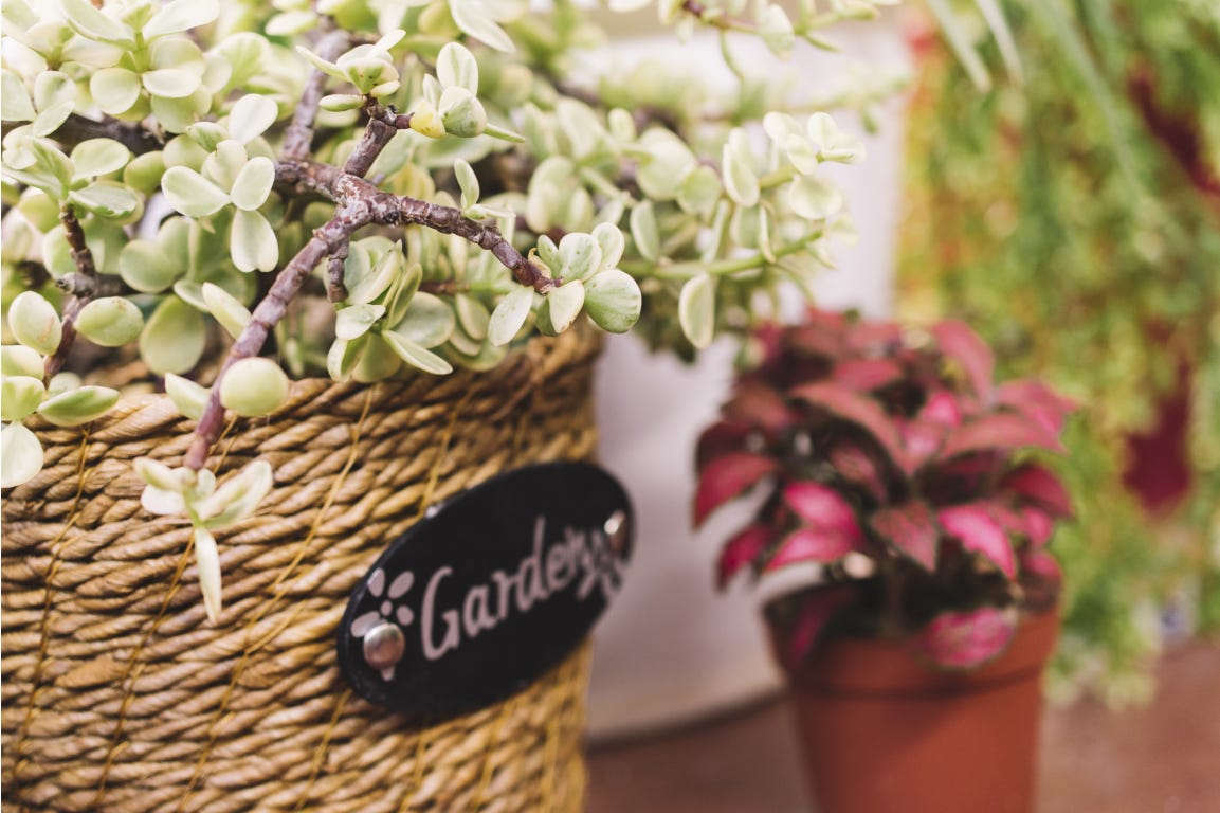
Operator: Does the plant branch @ (77,289) measure less than 20 millimeters from side to side?
Robot: Yes.
Operator: Compute the depth of the red veined leaf @ (999,436) in camera coordinates.
Robot: Depth: 435 millimeters.
